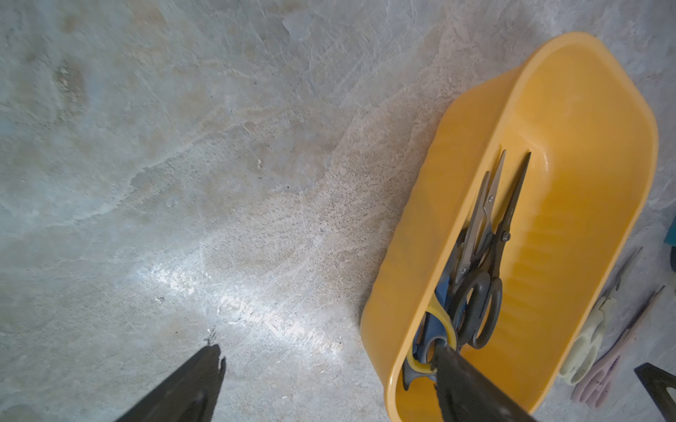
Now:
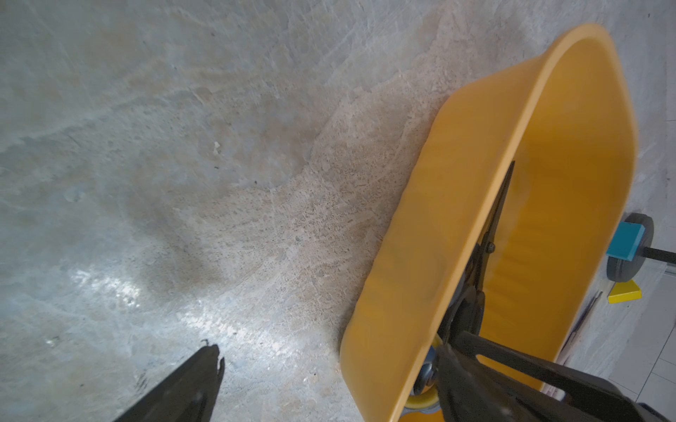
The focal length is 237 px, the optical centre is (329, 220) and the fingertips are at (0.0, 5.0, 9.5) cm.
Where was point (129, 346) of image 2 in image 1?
[204, 307]
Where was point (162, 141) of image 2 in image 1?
[223, 162]
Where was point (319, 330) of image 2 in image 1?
[343, 306]
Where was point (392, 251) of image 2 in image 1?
[401, 241]
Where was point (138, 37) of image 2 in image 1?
[207, 94]
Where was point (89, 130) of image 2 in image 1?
[180, 159]
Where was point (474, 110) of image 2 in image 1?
[467, 115]
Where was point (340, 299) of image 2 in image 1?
[359, 280]
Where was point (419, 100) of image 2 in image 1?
[425, 107]
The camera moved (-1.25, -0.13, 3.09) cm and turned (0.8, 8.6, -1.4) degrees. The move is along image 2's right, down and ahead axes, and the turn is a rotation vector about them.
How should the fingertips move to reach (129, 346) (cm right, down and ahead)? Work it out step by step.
Same point in image 1: (204, 307)
Lens distortion: small
Corrected for the turn = (204, 307) rotated by (-0.8, -8.6, 1.4) degrees = (151, 316)
Disparity in y = 316 − 346 = -30 px
Pixels from centre = 316 − 220 = 96 px
Depth = (focal length × move down − pixels from centre × move ahead) ÷ disparity = (237 × (-0.13) − 96 × 3.09) ÷ (-30) = (-30.81 − 296.64) ÷ (-30) = -327.45 ÷ (-30) = 10.9 cm
Right of the camera ≈ -9.2 cm
Down from the camera ≈ 5.4 cm
Offset = (right, down, depth) − fingertips = (-9.2, 5.4, 10.9) − (0.0, 5.0, 9.5) = (-9.2, 0.4, 1.4) cm
Would closing now pinch that exact spot? no
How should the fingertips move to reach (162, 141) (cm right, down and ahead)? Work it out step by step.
Same point in image 1: (223, 162)
Lens distortion: small
Corrected for the turn = (223, 162) rotated by (-0.8, -8.6, 1.4) degrees = (179, 158)
Disparity in x = 179 − 162 = 17 px
Pixels from centre = 179 − 329 = -150 px
Depth = (focal length × move right − pixels from centre × move ahead) ÷ disparity = (237 × (-1.25) − (-150) × 3.09) ÷ 17 = (-296.25 − (-463.5)) ÷ 17 = 167.25 ÷ 17 = 9.8 cm
Right of the camera ≈ -6.9 cm
Down from the camera ≈ -3.1 cm
Offset = (right, down, depth) − fingertips = (-6.9, -3.1, 9.8) − (0.0, 5.0, 9.5) = (-6.9, -8.1, 0.3) cm
Would closing now pinch that exact spot? no
